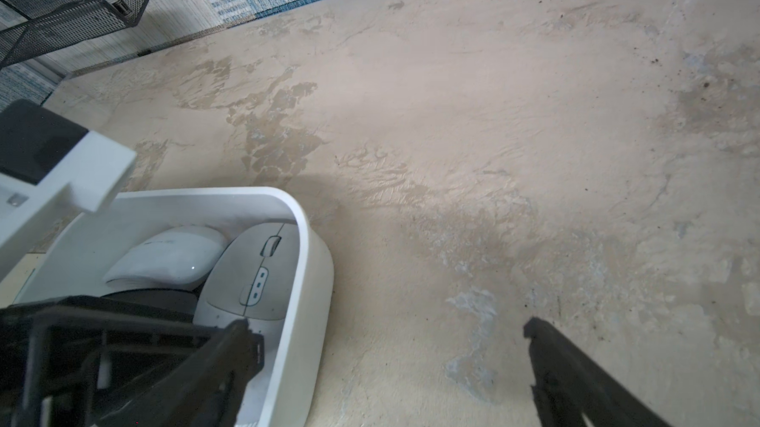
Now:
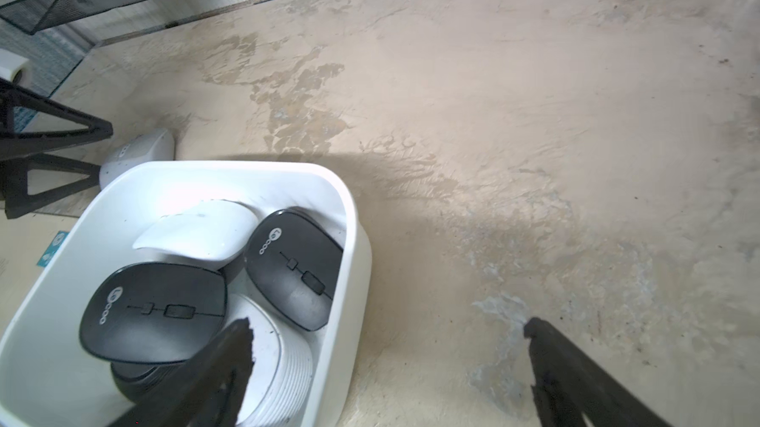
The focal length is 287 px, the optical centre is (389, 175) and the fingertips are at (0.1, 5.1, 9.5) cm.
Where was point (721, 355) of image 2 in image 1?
[663, 324]
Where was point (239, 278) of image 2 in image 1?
[210, 296]
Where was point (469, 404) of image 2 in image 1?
[446, 395]
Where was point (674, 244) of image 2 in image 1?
[620, 228]
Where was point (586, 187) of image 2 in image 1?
[543, 183]
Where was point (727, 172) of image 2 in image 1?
[662, 160]
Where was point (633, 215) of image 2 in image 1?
[584, 205]
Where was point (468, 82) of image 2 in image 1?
[434, 93]
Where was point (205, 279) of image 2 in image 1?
[178, 299]
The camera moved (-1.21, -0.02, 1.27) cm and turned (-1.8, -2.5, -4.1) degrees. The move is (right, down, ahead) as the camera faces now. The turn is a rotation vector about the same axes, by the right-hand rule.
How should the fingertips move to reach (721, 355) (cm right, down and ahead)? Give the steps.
Match in image 1: (663, 324)
Lens distortion: small
With the camera's turn undone = (663, 324) rotated by (1.8, 2.5, 4.1) degrees = (671, 339)
Disparity in x = 671 - 721 = -50 px
Pixels from centre = 671 - 389 = 282 px
Depth = (focal length * move right - pixels from centre * move ahead) / disparity = (287 * (-1.21) - 282 * 1.27) / (-50) = (-347.27 - 358.14) / (-50) = -705.41 / (-50) = 14.1 cm
Right of the camera: about 16.4 cm
Down from the camera: about 8.3 cm
From the fingertips = (right, down, depth) - fingertips = (16.4, 8.3, 14.1) - (0.1, 5.1, 9.5) = (16.3, 3.2, 4.6) cm
If I closed now, would that point be between the fingertips? no
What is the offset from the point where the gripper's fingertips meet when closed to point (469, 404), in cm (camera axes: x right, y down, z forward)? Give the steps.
Match in image 1: (446, 395)
Lens distortion: small
With the camera's turn undone = (446, 395) rotated by (1.8, 2.5, 4.1) degrees = (442, 387)
Disparity in x = 442 - 469 = -27 px
Pixels from centre = 442 - 389 = 53 px
Depth = (focal length * move right - pixels from centre * move ahead) / disparity = (287 * (-1.21) - 53 * 1.27) / (-27) = (-347.27 - 67.31) / (-27) = -414.58 / (-27) = 15.4 cm
Right of the camera: about 4.3 cm
Down from the camera: about 11.5 cm
From the fingertips = (right, down, depth) - fingertips = (4.3, 11.5, 15.4) - (0.1, 5.1, 9.5) = (4.2, 6.4, 5.9) cm
If I closed now, would that point be between the fingertips? no
